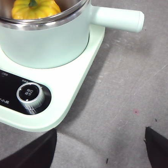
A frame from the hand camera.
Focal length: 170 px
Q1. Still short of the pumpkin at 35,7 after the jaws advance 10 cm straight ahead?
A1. Yes.

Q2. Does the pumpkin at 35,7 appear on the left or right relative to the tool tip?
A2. Left, I think.

